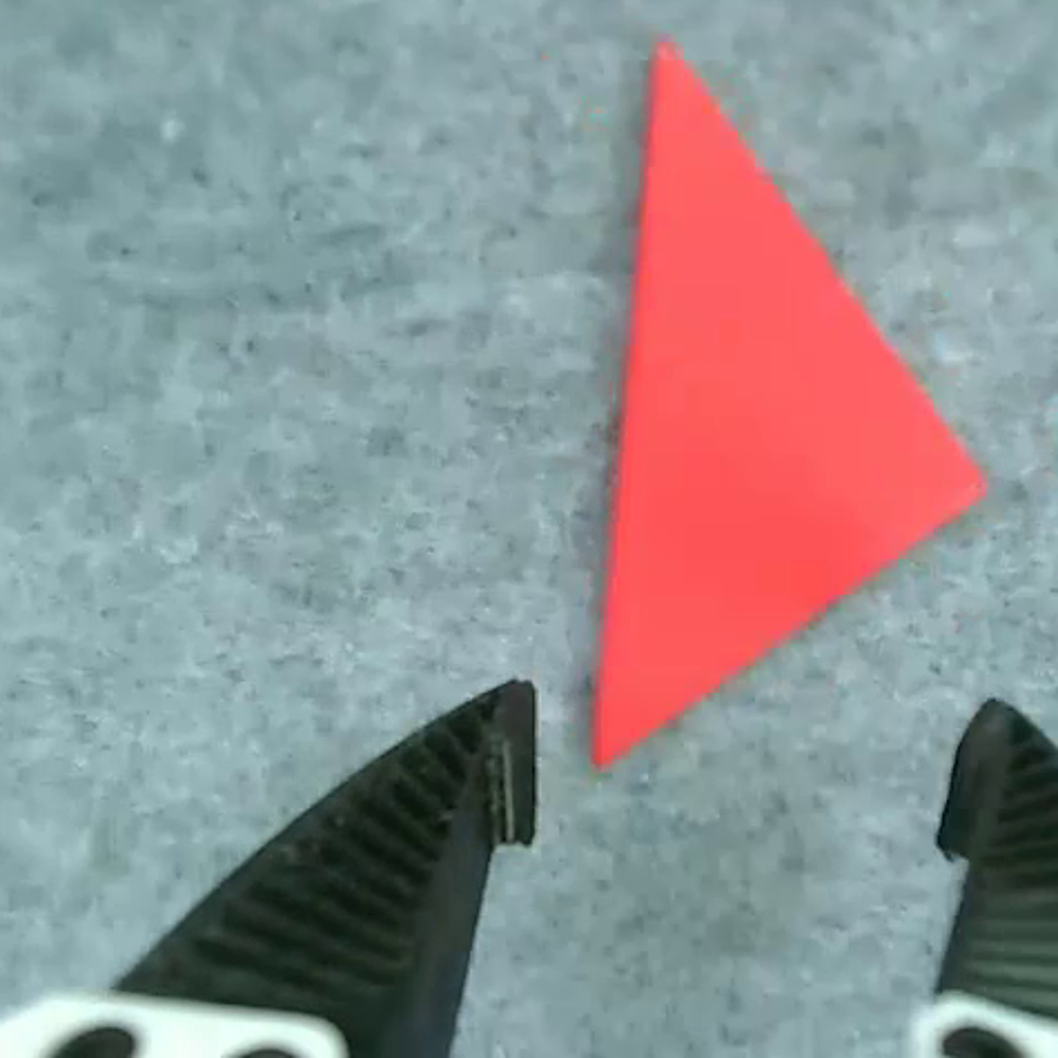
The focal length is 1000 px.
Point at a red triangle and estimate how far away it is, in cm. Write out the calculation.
Pixel: (787, 455)
Opposite edges: (625, 403), (949, 432)
Span in the image = √((949 − 625)² + (432 − 403)²) = 325 px
Physical span ≈ 4.4 cm
Depth = focal length × physical span ÷ span in the image = 1000 × 4.4 ÷ 325 = 13.5 cm
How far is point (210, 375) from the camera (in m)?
0.135
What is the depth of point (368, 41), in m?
0.121
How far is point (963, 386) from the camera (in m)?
0.134
